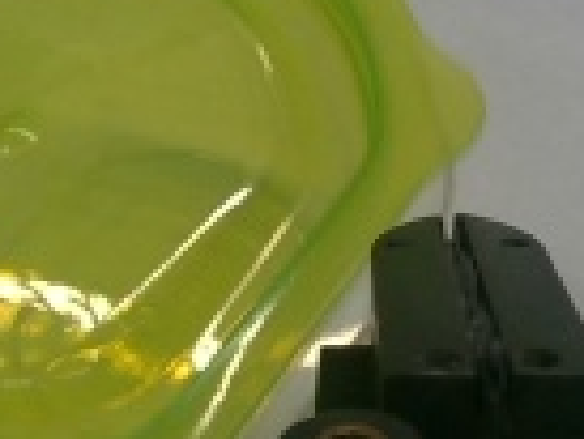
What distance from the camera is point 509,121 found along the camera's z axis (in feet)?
0.619

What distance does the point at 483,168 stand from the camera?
184 millimetres

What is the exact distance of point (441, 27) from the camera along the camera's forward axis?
20.3cm

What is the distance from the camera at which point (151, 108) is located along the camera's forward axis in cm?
17.8

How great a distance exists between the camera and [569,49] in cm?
19.5
